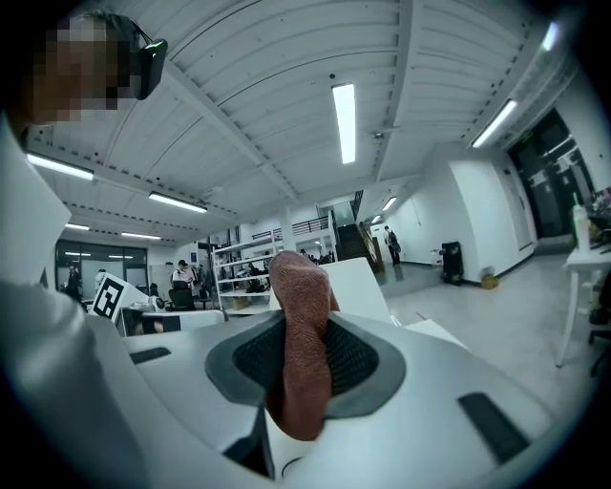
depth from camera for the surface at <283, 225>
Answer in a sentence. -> The distance between the lens and the surface at <283, 225> is 371.6 cm.
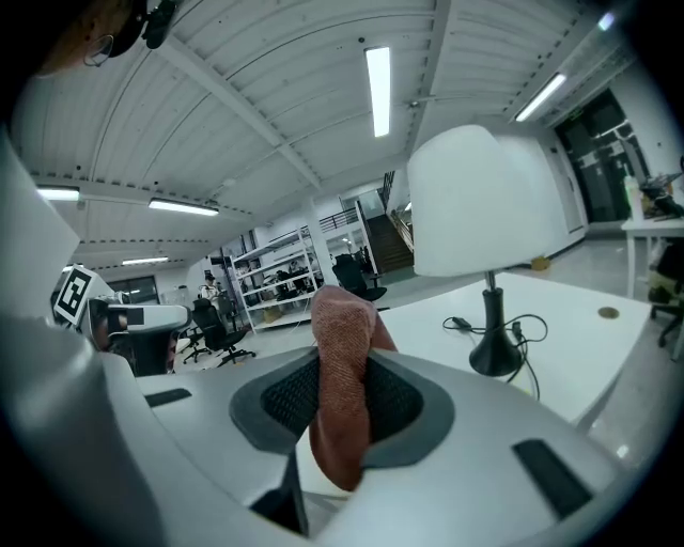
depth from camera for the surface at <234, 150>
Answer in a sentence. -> The distance between the lens and the surface at <234, 150> is 170.0 cm.
